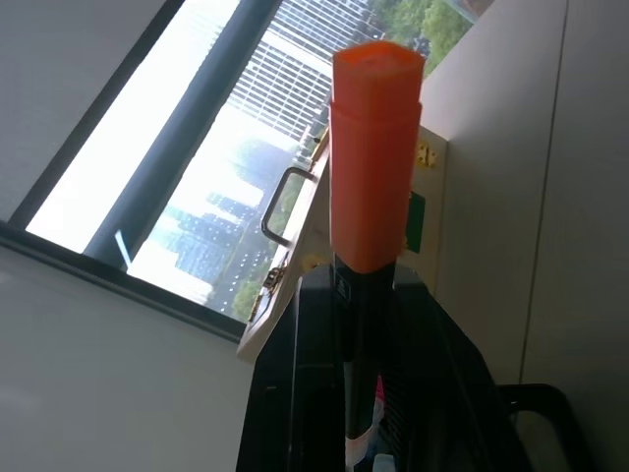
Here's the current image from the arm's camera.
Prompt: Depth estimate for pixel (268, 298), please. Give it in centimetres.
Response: ~31 cm

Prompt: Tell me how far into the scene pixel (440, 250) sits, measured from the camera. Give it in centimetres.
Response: ~36 cm

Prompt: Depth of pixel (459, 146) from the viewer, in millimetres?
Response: ~429 mm

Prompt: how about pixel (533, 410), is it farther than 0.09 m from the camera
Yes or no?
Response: yes

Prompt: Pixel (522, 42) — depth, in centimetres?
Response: ~41 cm

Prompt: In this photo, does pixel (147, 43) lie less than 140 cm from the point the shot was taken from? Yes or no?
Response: yes

